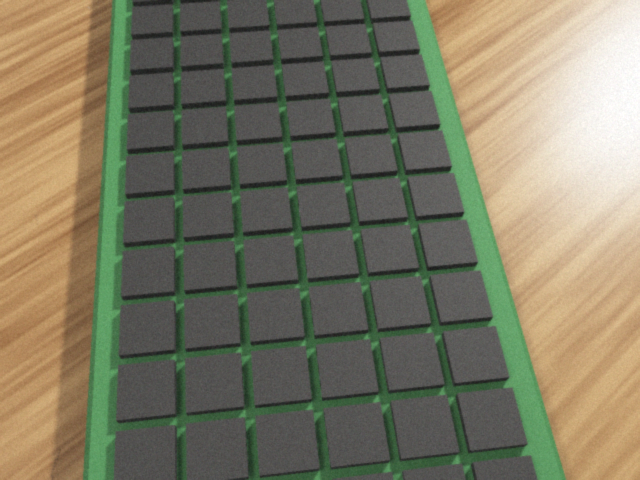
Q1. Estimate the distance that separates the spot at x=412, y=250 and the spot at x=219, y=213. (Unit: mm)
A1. 64mm.

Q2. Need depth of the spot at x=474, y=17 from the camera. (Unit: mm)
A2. 295mm.

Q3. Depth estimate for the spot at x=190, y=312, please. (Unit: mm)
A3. 201mm.

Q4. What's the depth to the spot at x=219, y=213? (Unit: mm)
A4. 220mm.

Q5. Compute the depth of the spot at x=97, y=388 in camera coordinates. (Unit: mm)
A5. 192mm.

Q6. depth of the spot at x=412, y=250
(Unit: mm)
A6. 213mm.

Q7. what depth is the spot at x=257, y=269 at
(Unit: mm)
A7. 209mm.

